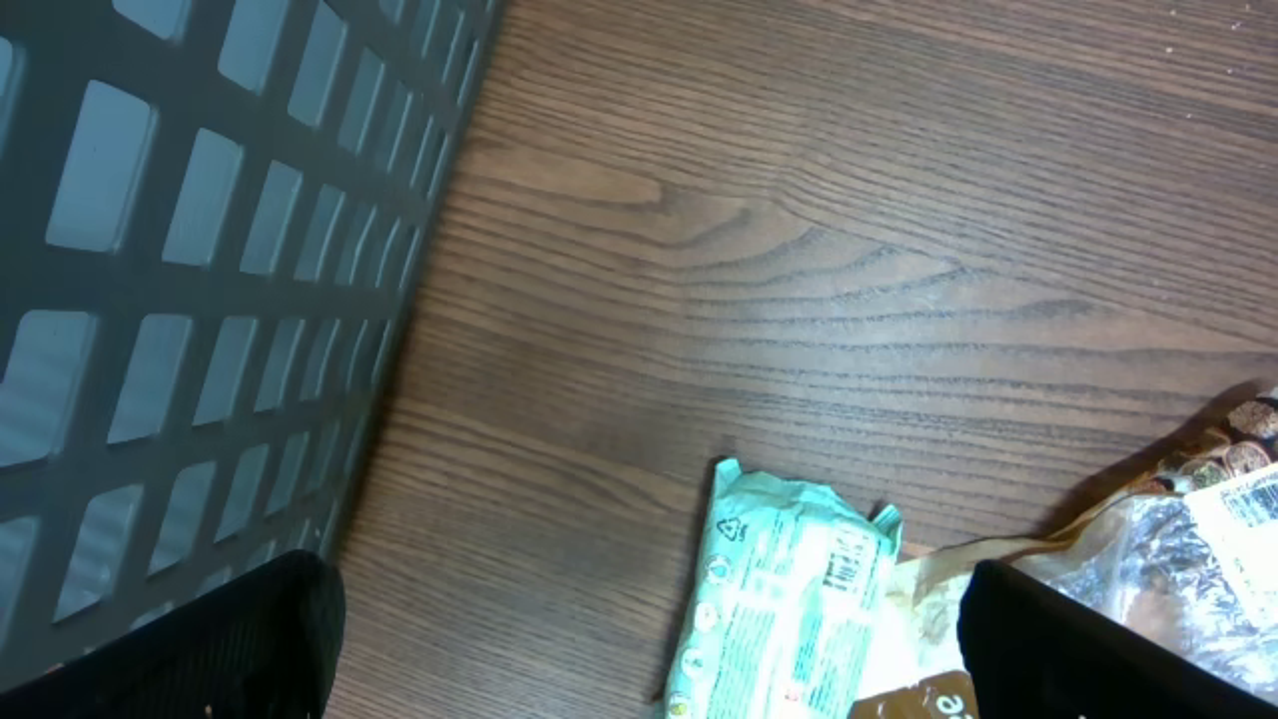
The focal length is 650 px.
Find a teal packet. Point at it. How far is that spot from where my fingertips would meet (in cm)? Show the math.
Where the fingertips would meet: at (634, 590), depth ≈ 9.5 cm
Teal packet: at (795, 560), depth ≈ 25.7 cm
Forward = object depth − fingertip depth = 25.7 − 9.5 = 16.2 cm
Right of the fingertips ≈ 6.2 cm
Down from the fingertips ≈ 4.5 cm
Total distance = √(forward² + right² + down²) = √(16.2² + 6.2² + 4.5²) = 17.9 cm
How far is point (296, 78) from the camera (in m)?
0.160
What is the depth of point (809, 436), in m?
0.279
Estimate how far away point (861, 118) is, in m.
0.275
